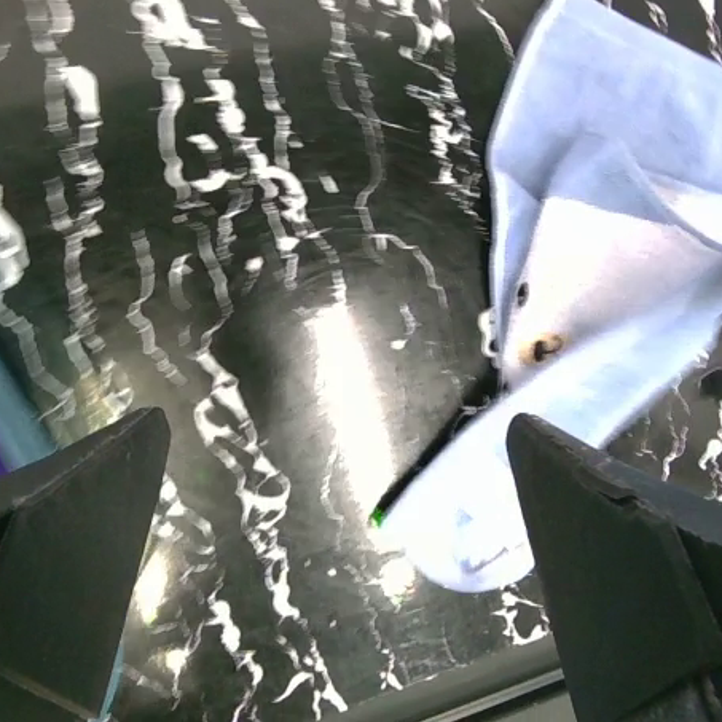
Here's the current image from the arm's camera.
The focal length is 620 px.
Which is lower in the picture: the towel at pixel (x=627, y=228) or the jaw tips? the jaw tips
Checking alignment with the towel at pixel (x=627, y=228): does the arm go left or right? right
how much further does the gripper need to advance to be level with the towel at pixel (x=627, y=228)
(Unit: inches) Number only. 7.5
